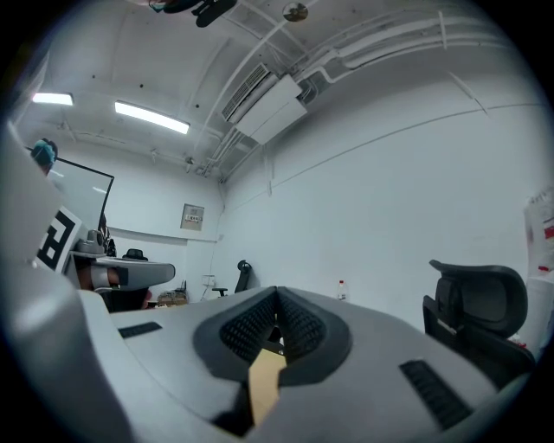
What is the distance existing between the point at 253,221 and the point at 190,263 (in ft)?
5.724

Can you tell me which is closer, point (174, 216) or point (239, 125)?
point (239, 125)

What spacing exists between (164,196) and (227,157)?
155.2 centimetres

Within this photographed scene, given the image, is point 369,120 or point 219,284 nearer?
point 369,120

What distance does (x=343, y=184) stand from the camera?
1070 millimetres

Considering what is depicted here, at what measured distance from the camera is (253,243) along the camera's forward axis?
189.6cm

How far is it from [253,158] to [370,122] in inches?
80.65

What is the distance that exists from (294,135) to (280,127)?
23.2 centimetres

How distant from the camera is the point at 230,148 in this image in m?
2.183

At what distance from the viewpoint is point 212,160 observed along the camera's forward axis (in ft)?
7.847

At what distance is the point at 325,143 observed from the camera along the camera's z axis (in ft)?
4.170

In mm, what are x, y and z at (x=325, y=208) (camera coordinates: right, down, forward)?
(432, -127, 1172)

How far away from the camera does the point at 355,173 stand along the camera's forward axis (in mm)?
998

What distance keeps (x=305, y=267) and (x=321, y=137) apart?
1.460m

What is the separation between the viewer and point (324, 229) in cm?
114.5

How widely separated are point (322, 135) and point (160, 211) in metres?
3.085

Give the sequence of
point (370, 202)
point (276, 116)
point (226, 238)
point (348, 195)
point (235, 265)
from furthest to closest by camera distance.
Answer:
point (226, 238) → point (235, 265) → point (276, 116) → point (348, 195) → point (370, 202)

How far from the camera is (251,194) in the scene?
7.155 feet

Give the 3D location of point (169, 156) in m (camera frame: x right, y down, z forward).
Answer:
(-2.325, -1.398, 2.123)

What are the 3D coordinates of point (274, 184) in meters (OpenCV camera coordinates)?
(-0.051, -0.514, 1.768)

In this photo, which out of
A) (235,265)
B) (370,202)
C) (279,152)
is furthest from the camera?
(235,265)

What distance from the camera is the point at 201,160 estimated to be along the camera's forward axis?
2.503 metres

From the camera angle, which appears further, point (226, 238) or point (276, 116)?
point (226, 238)
